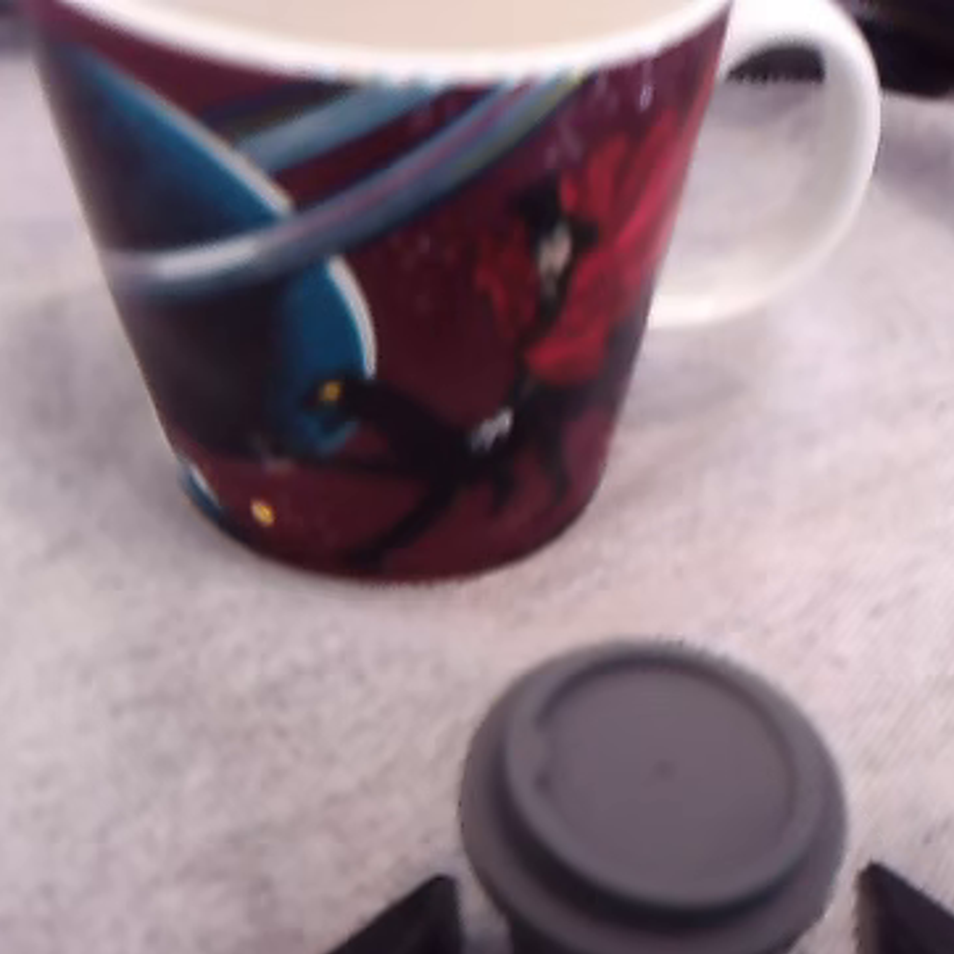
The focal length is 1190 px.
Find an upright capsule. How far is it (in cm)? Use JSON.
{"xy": [654, 818], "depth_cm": 10.2}
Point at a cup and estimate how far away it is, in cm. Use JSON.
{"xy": [404, 291], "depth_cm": 13.2}
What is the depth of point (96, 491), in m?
0.175
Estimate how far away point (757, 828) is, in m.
0.103
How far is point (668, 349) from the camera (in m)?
0.214
